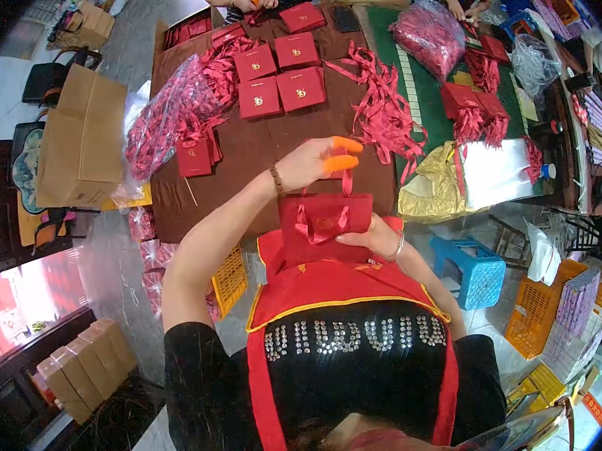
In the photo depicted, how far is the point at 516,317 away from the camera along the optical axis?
3.955 ft

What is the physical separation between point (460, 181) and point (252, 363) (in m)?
0.91

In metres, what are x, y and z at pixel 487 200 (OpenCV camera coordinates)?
(0.772, -0.106, 0.724)

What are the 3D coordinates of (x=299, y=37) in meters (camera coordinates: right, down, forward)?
(-0.010, -0.715, 0.664)

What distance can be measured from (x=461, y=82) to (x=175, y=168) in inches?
49.57

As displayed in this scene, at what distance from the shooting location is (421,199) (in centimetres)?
76.0

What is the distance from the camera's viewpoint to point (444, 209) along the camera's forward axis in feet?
2.52

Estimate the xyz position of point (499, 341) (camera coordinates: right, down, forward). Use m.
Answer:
(1.850, 1.081, 1.350)

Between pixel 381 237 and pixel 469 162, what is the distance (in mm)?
696

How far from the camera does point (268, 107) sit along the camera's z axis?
0.74 m

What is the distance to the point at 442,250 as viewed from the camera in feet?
3.81

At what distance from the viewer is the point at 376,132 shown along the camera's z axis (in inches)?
29.18

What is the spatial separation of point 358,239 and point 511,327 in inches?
87.82

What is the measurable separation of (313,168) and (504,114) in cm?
93.7

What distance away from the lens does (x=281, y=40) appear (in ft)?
2.23

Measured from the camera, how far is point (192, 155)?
2.544 ft

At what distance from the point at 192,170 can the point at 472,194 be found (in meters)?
1.10

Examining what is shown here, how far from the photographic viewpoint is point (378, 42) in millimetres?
669
